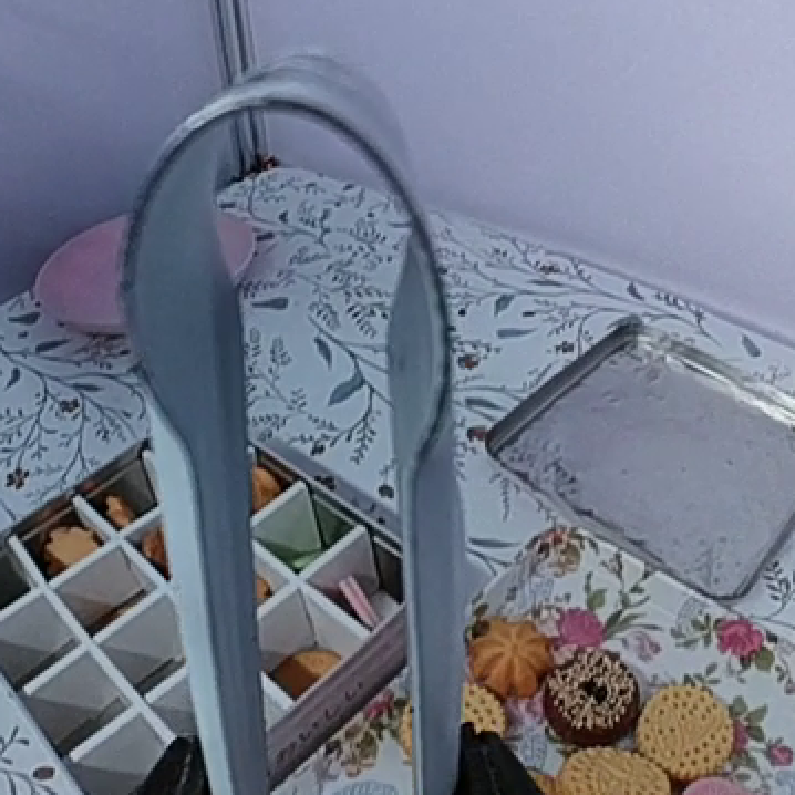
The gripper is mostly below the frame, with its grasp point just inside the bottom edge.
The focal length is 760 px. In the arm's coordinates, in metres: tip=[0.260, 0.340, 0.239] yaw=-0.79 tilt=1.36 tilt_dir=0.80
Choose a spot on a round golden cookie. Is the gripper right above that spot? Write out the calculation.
Round golden cookie: pixel (685, 723)
Spot straight below the gripper: (335, 765)
Gap right in the picture ≈ 0.137 m
Gap up in the picture ≈ 0.093 m
Picture right, in the arm's axes = (cos(yaw), sin(yaw)) = (cos(-0.79), sin(-0.79)) = (0.704, -0.710)
Picture up, in the arm's axes = (-sin(yaw), cos(yaw)) = (0.710, 0.704)
Move = gap right × picture right + gap up × picture up = 0.137 × (0.704, -0.710) + 0.093 × (0.710, 0.704) = (0.162, -0.032) m
New position = tip + move = (0.260, 0.340) + (0.162, -0.032) = (0.422, 0.308) m
Distance to move = √(0.162² + (-0.032)²) = 0.165 m
Lined up (within 0.02 m)? 0.165 ≥ 0.02, so no
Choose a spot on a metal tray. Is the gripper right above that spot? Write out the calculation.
Metal tray: pixel (694, 463)
Spot straight below the gripper: (335, 765)
Gap right in the picture ≈ 0.203 m
Gap up in the picture ≈ 0.262 m
Picture right, in the arm's axes = (cos(yaw), sin(yaw)) = (cos(-0.79), sin(-0.79)) = (0.704, -0.710)
Picture up, in the arm's axes = (-sin(yaw), cos(yaw)) = (0.710, 0.704)
Move = gap right × picture right + gap up × picture up = 0.203 × (0.704, -0.710) + 0.262 × (0.710, 0.704) = (0.329, 0.040) m
New position = tip + move = (0.260, 0.340) + (0.329, 0.040) = (0.589, 0.380) m
Distance to move = √(0.329² + 0.040²) = 0.331 m
Lined up (within 0.02 m)? 0.331 ≥ 0.02, so no
